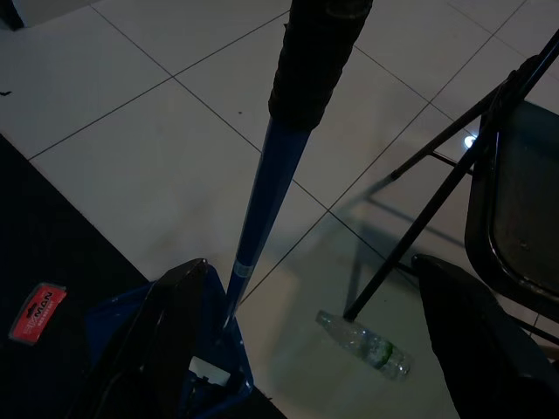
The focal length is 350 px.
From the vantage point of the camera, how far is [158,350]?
0.071 m

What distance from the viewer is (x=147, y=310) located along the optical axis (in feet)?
0.248

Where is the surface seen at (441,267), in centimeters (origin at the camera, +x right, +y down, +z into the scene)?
(4.2, 1.6, 9.2)

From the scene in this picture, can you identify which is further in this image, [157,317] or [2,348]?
[2,348]

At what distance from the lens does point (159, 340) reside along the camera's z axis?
0.236 ft

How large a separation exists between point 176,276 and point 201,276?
0.015 metres

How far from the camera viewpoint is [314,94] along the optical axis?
0.070 meters

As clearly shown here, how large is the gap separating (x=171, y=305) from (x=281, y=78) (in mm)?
54

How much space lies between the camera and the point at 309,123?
80 millimetres

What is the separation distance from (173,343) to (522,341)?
0.233ft

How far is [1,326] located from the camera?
0.327 meters

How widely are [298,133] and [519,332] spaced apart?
61 mm

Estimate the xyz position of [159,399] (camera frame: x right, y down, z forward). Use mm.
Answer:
(-24, 38, 70)

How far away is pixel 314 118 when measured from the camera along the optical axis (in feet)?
0.256

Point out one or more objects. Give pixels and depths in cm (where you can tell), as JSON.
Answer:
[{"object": "stick", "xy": [261, 201], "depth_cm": 10.8}, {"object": "clear plastic bottle", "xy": [362, 345]}]

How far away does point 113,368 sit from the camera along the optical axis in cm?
6.4
